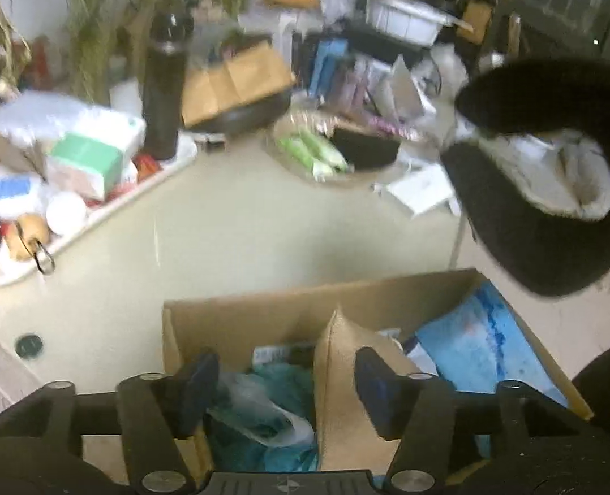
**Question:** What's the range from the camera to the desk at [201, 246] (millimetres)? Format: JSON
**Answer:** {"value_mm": 533}

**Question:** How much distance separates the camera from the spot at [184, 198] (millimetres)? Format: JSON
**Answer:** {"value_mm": 596}

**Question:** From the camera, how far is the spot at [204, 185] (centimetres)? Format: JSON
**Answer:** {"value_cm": 63.0}

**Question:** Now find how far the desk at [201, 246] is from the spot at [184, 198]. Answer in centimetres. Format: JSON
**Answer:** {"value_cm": 10.3}

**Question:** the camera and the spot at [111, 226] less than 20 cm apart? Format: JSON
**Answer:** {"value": false}

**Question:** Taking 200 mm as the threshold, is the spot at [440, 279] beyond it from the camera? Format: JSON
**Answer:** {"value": true}

